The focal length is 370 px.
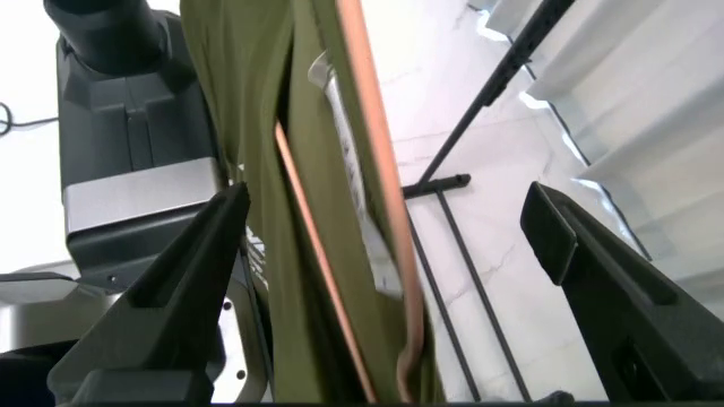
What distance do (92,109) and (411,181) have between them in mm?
974

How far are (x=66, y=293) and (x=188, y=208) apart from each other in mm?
120

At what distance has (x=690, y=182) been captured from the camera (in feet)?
3.637

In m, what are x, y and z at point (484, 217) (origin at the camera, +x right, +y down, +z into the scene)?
(0.427, 0.048, 1.237)

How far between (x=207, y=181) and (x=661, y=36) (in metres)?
1.367

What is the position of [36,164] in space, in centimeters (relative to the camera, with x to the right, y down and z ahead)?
(-89.5, -10.8, 100.5)

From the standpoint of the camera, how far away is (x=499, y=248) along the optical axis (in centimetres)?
119.9

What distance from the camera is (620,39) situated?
3.901 feet

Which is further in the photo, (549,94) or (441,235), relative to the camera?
(549,94)

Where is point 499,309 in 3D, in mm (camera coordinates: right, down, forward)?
(431, 324, 1112)

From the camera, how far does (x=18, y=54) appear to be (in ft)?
3.694

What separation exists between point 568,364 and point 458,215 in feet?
1.803

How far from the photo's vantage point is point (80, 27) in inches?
13.08

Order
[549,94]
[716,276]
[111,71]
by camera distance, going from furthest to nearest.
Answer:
[549,94]
[716,276]
[111,71]

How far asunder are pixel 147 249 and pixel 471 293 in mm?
967

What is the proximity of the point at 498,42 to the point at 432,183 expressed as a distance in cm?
84.7

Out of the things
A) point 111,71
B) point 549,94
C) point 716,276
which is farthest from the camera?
point 549,94

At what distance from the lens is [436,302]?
107.7cm

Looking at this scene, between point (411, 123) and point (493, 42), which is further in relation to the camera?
point (493, 42)

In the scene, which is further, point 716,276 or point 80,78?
point 716,276

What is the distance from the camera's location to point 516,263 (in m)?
1.186

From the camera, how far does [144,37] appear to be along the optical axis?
1.217ft

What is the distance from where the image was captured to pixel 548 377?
1.052 metres
